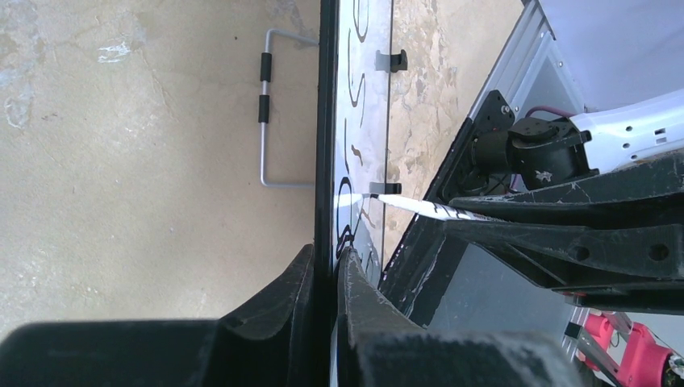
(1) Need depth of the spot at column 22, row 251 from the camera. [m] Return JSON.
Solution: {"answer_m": 0.25}
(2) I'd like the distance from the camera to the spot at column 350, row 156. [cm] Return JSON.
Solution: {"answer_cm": 15}
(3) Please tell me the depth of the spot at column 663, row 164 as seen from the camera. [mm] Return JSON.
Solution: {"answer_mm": 160}
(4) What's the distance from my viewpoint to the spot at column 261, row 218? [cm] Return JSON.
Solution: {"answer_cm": 35}
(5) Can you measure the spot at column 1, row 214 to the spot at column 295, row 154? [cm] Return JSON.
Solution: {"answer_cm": 23}
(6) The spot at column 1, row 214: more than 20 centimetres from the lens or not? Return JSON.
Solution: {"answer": true}
